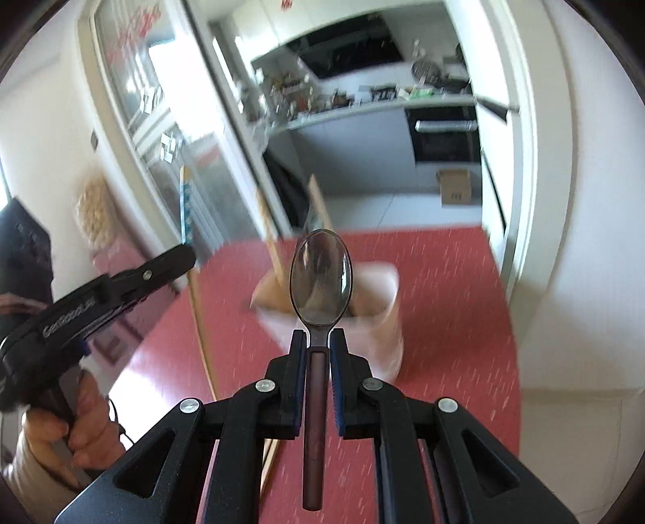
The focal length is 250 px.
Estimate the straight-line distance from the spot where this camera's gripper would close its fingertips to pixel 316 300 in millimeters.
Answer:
24

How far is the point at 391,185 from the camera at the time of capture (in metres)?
1.868

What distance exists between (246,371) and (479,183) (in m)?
1.909

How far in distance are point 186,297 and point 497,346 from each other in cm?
69.0

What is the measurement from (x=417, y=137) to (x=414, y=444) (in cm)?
190.7

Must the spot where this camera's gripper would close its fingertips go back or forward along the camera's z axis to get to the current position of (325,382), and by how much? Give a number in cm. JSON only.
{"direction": "back", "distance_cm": 2.7}

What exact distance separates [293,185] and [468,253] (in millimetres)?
816

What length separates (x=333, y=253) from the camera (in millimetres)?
131

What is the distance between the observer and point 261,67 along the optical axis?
5.740ft

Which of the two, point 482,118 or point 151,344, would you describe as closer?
point 151,344

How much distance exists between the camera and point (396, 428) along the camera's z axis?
0.187ft

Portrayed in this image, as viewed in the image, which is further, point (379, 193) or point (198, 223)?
point (379, 193)

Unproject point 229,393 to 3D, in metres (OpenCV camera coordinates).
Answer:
(-0.132, 0.182, 0.337)

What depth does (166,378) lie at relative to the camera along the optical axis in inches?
15.48

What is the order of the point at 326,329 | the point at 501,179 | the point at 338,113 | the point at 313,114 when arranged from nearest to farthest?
1. the point at 326,329
2. the point at 501,179
3. the point at 338,113
4. the point at 313,114

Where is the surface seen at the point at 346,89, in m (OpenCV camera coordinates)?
(0.292, -1.750, 1.840)

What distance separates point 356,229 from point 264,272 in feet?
4.063

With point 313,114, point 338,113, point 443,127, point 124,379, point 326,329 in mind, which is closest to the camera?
point 326,329

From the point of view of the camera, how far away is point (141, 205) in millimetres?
951

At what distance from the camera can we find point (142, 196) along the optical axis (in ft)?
3.083

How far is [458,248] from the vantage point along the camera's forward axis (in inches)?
16.69

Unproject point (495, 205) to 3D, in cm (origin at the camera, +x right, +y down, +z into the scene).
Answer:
(59.5, -23.3, 64.2)

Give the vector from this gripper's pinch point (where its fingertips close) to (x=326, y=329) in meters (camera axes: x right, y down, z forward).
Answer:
(0.004, -0.009, -0.008)

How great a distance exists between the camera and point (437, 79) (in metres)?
1.148

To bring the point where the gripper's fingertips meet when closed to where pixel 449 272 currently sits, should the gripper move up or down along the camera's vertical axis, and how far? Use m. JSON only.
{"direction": "up", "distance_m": 0.041}

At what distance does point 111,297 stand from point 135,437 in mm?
425

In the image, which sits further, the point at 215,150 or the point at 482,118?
the point at 482,118
